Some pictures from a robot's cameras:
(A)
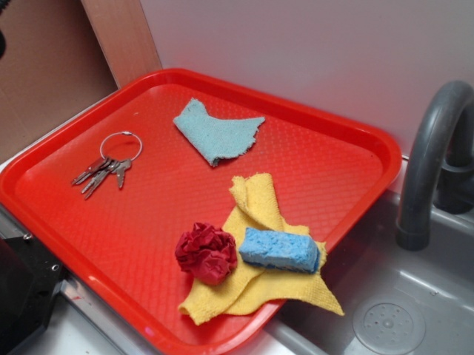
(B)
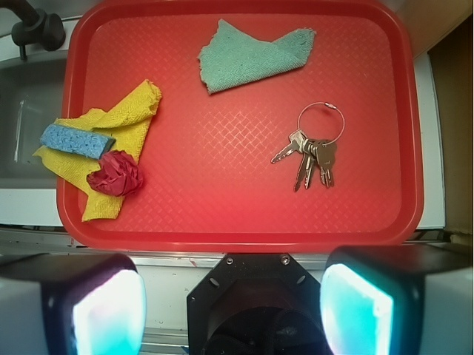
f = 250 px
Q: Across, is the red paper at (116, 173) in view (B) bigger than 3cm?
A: Yes
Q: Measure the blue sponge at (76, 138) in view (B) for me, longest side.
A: 7.2cm
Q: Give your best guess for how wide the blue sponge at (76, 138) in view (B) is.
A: 2.6cm
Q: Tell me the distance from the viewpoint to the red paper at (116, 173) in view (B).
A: 23.8cm
